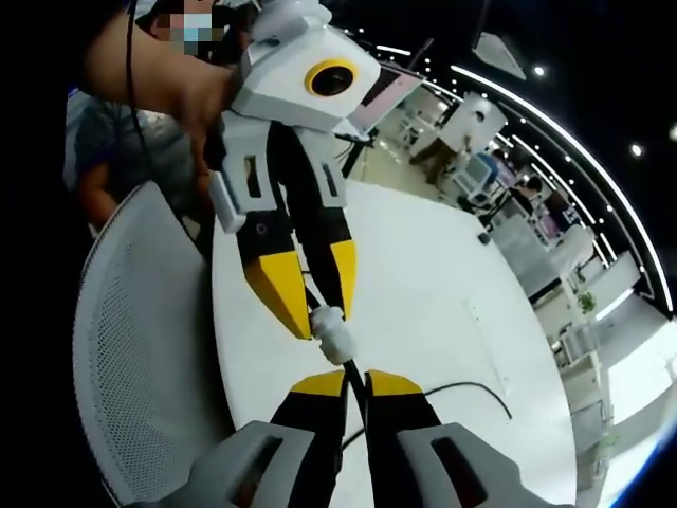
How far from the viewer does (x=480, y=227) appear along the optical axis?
103.6 centimetres

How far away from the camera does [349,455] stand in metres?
0.224

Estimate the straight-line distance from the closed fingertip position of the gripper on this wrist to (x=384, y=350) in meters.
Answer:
0.255

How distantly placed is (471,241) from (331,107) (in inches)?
34.75

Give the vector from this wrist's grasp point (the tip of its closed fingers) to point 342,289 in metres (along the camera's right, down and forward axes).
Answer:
(-0.008, -0.046, 0.006)

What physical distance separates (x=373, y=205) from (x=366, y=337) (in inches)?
15.57

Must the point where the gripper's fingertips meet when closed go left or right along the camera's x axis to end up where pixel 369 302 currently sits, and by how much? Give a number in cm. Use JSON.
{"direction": "right", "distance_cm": 3.5}

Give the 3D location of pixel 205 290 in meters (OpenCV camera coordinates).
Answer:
(-0.226, 0.043, 0.300)

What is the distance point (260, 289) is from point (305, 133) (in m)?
0.103

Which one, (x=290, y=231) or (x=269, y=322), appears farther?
(x=269, y=322)

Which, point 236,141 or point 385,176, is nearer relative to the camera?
point 236,141

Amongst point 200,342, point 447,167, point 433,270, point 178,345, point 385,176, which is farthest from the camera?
point 447,167

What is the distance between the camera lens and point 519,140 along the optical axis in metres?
3.918

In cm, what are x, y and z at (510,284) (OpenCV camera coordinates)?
(72.0, 9.3, 80.7)

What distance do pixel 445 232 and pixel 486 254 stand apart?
0.265 metres

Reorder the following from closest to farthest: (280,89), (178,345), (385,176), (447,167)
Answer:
(280,89) → (178,345) → (385,176) → (447,167)

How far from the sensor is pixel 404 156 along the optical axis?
3.729 meters

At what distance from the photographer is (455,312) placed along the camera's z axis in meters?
0.504

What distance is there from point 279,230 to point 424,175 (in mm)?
3975

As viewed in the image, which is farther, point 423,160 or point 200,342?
point 423,160

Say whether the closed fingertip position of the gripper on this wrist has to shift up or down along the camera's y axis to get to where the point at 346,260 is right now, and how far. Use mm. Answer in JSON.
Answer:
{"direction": "up", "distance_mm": 63}

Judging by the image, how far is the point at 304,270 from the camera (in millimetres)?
387

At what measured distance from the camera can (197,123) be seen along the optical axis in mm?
99

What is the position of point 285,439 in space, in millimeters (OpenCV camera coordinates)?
(-18, 49, 46)

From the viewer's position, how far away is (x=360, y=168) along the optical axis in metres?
2.554

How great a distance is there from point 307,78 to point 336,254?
4.07 inches

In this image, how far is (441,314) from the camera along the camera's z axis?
1.566 ft
